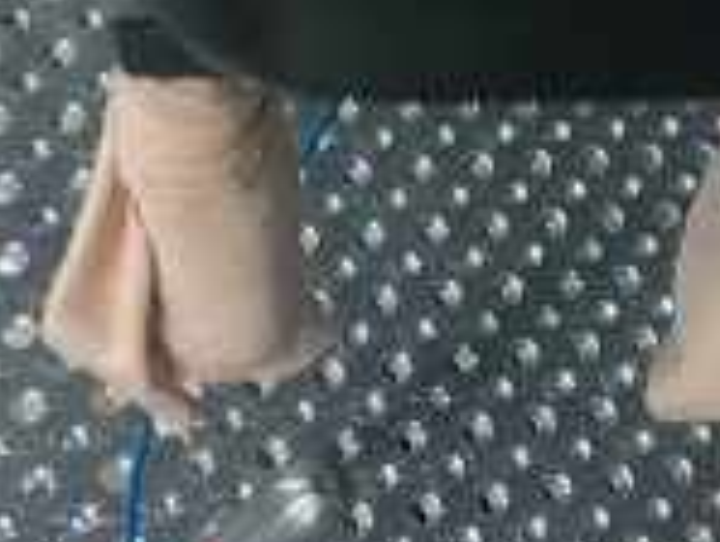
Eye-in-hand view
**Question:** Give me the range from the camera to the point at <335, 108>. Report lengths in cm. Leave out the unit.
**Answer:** 42.9

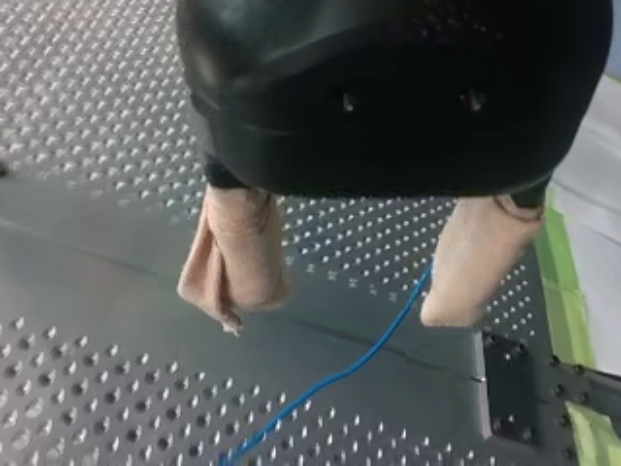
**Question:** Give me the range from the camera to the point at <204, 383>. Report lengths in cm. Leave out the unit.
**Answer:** 40.4

